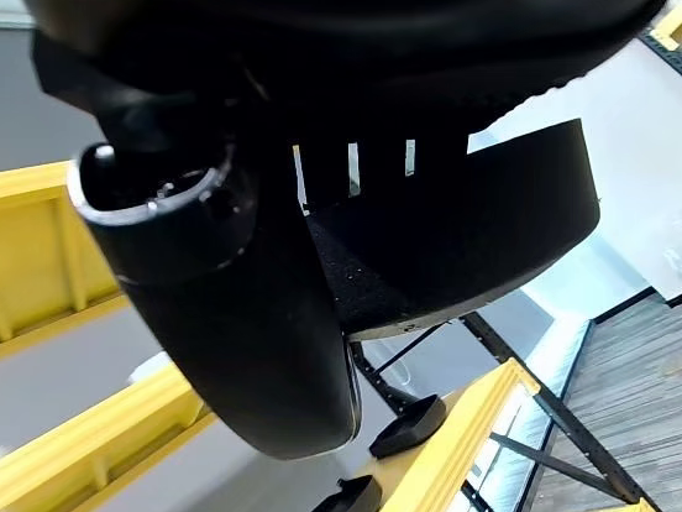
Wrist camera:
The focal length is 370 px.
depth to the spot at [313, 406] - 7 centimetres.
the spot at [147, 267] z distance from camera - 5 centimetres.
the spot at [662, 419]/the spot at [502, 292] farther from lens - The spot at [662, 419].
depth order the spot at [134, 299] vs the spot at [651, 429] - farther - The spot at [651, 429].
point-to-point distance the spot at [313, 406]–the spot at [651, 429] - 164 centimetres.
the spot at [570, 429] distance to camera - 77 centimetres.
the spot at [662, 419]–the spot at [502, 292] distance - 163 centimetres.
